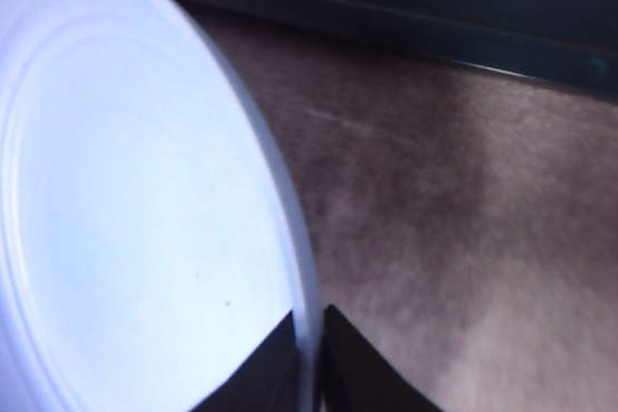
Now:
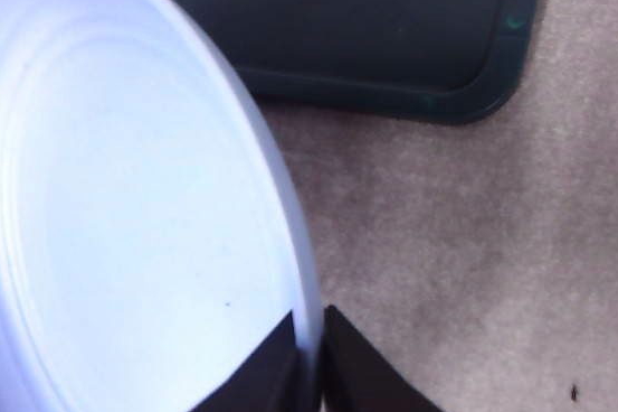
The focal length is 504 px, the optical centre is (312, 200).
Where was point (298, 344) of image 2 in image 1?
on the gripper
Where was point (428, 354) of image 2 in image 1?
out of view
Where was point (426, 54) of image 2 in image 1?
out of view
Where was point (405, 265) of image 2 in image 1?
[522, 312]
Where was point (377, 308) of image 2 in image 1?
[472, 364]
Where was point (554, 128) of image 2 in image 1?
out of view
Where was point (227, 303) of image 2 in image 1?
moved
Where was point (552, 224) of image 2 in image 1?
out of view
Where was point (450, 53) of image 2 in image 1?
out of view
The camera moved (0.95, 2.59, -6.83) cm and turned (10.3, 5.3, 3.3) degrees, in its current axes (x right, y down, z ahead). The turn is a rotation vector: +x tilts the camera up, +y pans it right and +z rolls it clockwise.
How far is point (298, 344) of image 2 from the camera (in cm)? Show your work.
Match in image 1: it moves with the camera, so can't triangulate
Depth by eye ≈ 10.1 cm
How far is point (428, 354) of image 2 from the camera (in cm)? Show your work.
Match in image 1: out of view, so can't triangulate
Depth by eye ≈ 19.7 cm
